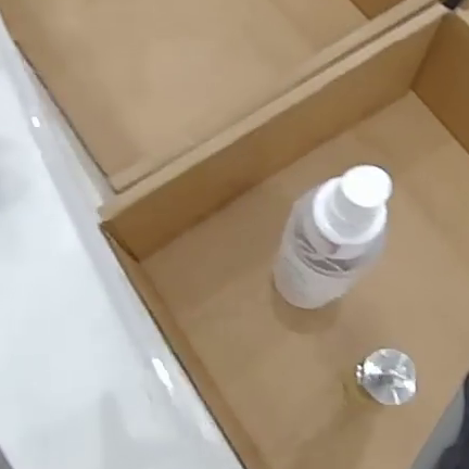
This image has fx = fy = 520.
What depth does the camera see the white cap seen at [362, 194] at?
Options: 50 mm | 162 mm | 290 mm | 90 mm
162 mm
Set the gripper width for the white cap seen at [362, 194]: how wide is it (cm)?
1.7 cm
